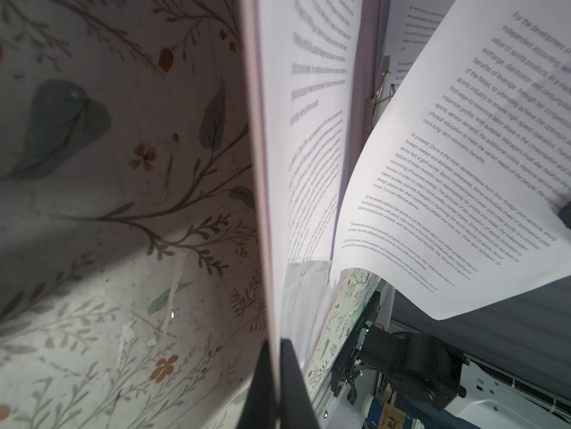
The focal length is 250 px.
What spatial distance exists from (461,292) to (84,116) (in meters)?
0.319

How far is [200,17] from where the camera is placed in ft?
0.334

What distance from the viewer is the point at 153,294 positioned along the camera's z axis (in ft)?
0.366

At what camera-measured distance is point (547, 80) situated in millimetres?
158

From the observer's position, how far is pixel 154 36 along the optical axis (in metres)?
0.089

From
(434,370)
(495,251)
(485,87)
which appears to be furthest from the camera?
(434,370)

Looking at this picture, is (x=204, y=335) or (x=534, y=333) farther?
(x=534, y=333)

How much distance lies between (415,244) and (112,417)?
0.252 meters

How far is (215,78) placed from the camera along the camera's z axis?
11.4 centimetres

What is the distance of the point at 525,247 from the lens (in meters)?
0.214

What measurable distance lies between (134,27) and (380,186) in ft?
0.663

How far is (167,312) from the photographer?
0.394 ft

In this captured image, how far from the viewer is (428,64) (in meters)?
0.174

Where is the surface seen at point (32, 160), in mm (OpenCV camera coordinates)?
(-76, -15, 71)

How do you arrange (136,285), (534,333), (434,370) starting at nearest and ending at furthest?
(136,285)
(434,370)
(534,333)

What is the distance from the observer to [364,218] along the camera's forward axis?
0.245 m

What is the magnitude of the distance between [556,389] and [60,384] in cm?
92.2

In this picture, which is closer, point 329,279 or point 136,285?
point 136,285

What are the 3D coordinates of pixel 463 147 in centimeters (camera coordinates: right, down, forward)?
(13.4, -4.7, 19.2)

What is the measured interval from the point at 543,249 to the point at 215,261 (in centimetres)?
25.8

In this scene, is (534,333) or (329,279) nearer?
(329,279)

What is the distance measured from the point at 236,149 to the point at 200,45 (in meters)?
0.047

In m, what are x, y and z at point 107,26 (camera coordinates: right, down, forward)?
(-0.059, -0.058, 0.078)
